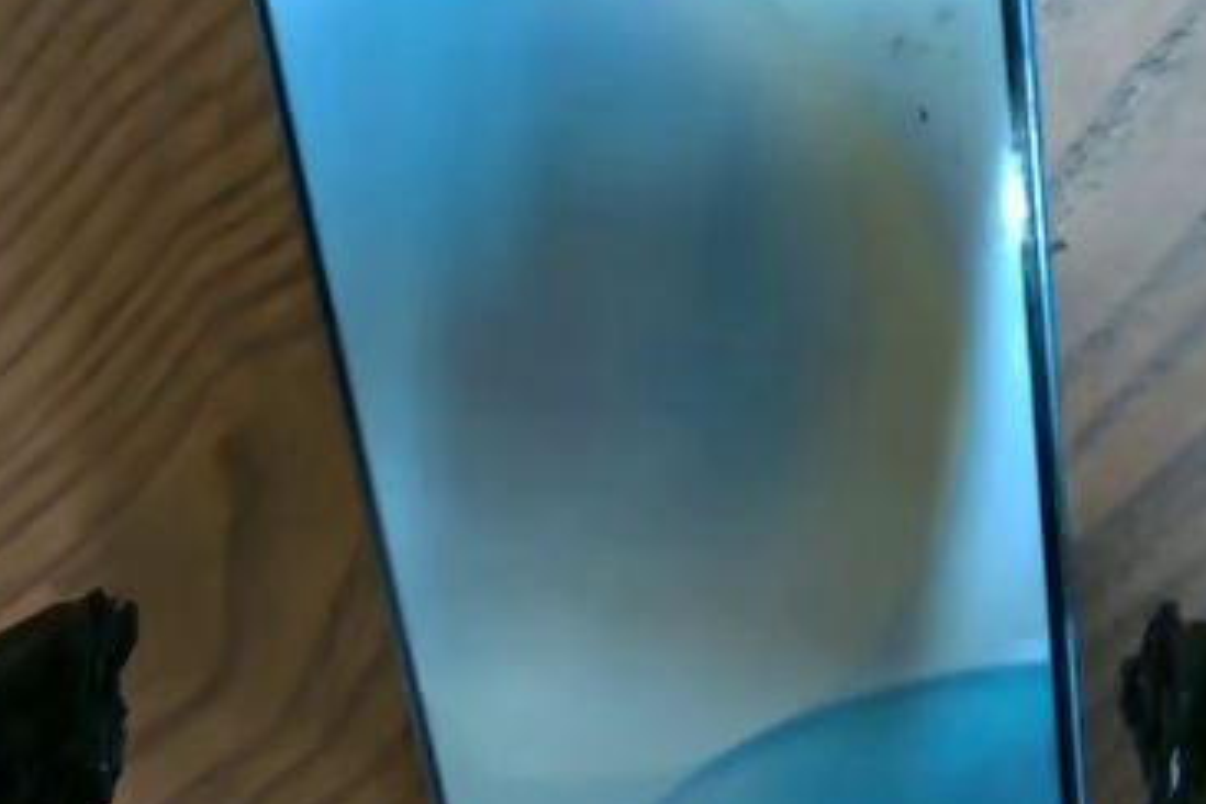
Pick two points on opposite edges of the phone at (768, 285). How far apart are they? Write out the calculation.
True size ≈ 7.4 cm
Edges: (328, 317), (1045, 266)
Size in the image = sqrt((1045 - 328)^2 + (317 - 266)^2) = 719 px
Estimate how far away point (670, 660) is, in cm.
12.0
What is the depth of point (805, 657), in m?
0.12
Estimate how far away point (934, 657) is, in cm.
11.3
